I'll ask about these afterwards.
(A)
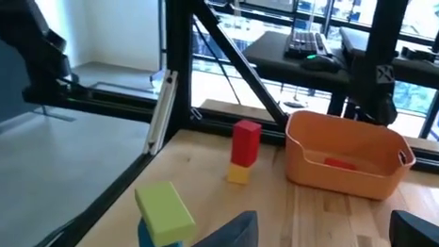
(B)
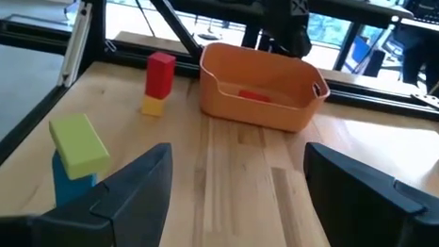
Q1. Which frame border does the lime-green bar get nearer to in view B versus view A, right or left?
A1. Left.

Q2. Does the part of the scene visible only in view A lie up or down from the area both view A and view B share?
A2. Up.

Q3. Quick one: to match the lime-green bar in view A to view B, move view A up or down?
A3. Up.

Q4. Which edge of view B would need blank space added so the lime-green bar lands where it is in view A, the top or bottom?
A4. Top.

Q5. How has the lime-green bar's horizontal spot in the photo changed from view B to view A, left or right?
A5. Right.

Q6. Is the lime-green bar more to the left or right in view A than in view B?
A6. Right.

